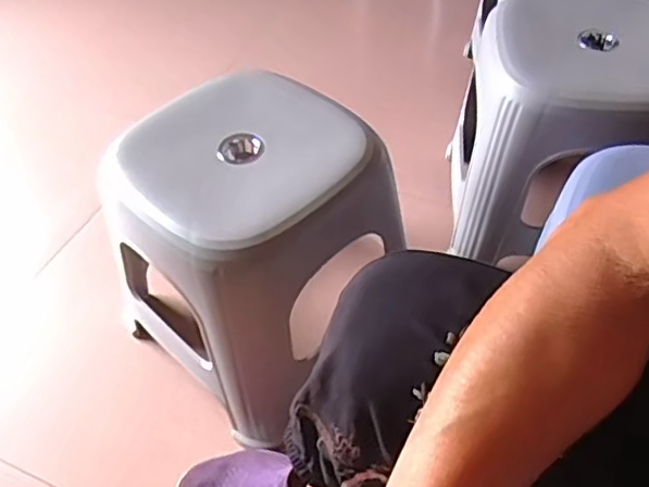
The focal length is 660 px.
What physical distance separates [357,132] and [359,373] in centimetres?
41.2

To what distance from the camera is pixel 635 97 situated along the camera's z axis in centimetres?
74.8

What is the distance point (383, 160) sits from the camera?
2.346ft

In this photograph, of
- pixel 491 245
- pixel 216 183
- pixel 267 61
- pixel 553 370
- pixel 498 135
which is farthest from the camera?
pixel 267 61

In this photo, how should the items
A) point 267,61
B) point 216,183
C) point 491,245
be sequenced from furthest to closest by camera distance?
point 267,61 > point 491,245 > point 216,183

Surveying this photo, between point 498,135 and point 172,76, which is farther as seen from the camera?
point 172,76

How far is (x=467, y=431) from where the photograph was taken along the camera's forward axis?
25.9cm

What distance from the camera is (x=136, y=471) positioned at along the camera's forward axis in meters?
0.801

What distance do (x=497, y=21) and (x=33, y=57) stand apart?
176.3 cm

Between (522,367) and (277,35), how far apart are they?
180.9 cm

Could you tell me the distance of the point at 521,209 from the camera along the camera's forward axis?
84.7 cm

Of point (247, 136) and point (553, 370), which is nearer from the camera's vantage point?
point (553, 370)

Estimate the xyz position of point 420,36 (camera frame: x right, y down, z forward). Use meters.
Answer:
(0.242, -0.524, 1.670)

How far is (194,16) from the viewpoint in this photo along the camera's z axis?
2043mm

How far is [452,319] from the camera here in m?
0.324

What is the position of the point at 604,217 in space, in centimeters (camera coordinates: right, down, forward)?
(12.1, -1.1, 28.2)

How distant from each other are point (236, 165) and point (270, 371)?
225 millimetres

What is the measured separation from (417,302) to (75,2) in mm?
2097

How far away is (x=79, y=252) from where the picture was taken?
110.5 cm

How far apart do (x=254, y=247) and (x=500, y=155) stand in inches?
14.24

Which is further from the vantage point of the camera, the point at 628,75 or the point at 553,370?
the point at 628,75

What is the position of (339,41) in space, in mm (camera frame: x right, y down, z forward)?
(43, -565, 1856)

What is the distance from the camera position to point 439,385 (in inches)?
11.10
